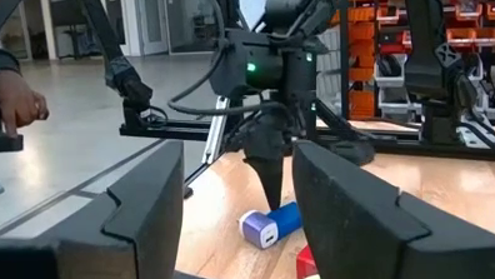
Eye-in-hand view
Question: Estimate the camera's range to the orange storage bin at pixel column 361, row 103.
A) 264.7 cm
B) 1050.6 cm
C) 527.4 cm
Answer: A) 264.7 cm

